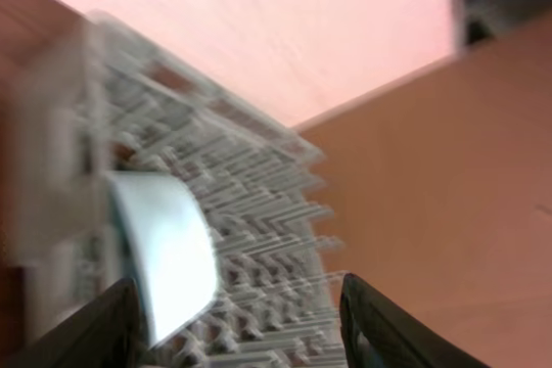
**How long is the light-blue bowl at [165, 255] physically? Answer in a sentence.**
I'd put the light-blue bowl at [165, 255] at 10.0 cm.

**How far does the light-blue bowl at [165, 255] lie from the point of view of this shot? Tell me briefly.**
18.8 cm from the camera.

